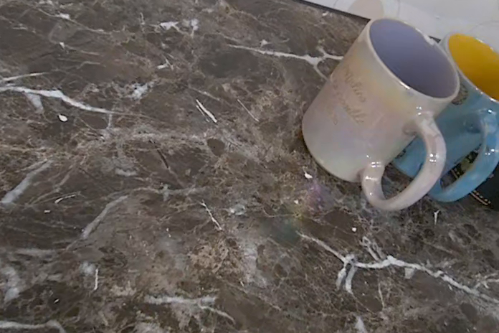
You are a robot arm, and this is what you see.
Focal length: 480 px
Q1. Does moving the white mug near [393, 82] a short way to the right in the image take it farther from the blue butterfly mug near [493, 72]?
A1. no

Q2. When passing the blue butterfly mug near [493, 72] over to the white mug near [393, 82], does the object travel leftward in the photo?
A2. yes

